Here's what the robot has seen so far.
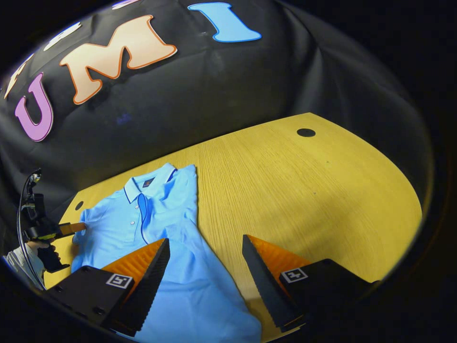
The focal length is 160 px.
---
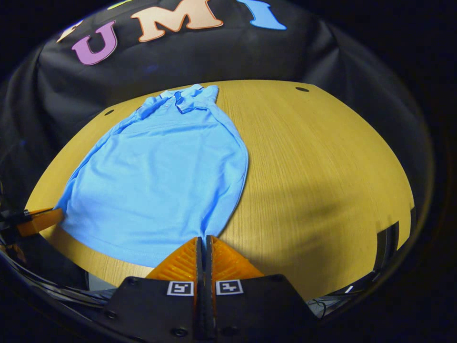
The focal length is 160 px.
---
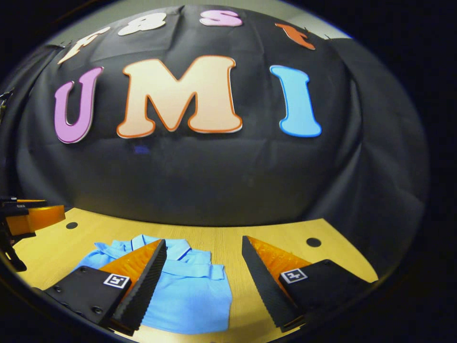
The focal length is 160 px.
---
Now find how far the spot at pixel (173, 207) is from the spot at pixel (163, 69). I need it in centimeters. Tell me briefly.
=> Estimated: 49 cm.
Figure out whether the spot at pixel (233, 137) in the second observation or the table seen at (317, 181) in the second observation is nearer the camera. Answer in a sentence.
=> The closer one is the table seen at (317, 181) in the second observation.
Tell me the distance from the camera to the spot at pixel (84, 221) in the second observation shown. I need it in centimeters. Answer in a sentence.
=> It's about 16 cm away.
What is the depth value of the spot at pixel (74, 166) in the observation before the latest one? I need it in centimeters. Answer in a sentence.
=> The spot at pixel (74, 166) in the observation before the latest one sits about 25 cm away.
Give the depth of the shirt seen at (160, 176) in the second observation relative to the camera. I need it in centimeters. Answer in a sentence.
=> Its depth is about 22 cm.
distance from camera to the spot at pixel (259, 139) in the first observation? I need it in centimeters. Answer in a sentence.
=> I'd say 42 cm.
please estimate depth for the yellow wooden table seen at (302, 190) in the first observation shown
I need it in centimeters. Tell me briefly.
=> About 25 cm from the camera.
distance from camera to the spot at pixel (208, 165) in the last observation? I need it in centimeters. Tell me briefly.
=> Around 41 cm.
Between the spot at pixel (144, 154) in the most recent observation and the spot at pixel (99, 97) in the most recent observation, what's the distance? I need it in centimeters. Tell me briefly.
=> Roughly 28 cm in a straight line.
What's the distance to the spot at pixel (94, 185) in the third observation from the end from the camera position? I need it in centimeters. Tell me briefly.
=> Roughly 44 cm.
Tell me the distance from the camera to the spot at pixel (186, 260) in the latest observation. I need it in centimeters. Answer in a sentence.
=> It's 30 cm away.
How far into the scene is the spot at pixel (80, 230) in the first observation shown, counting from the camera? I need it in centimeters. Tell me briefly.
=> Estimated at 22 cm.
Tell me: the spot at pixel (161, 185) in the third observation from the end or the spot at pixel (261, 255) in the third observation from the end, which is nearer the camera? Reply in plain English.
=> Should be the spot at pixel (261, 255) in the third observation from the end.
